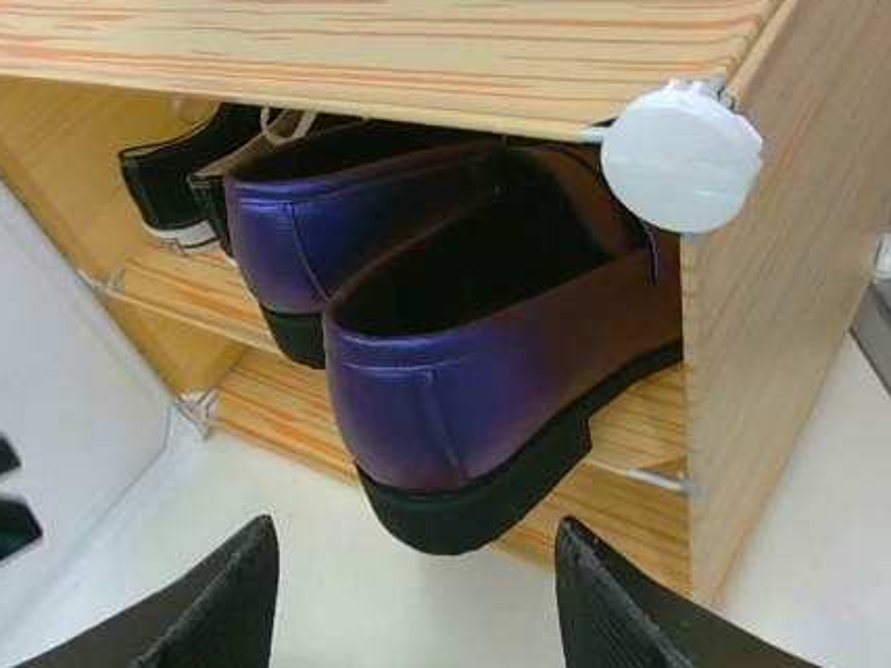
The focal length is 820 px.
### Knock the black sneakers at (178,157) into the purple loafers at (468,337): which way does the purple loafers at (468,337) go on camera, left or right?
right

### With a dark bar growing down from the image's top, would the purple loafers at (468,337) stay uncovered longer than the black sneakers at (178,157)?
yes

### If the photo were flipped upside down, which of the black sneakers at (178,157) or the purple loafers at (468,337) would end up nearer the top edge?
the purple loafers

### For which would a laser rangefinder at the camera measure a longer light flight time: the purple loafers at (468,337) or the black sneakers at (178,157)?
the black sneakers

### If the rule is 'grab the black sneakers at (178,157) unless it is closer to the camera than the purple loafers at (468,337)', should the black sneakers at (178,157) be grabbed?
yes

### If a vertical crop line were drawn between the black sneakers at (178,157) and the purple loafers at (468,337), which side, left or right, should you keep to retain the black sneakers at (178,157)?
left

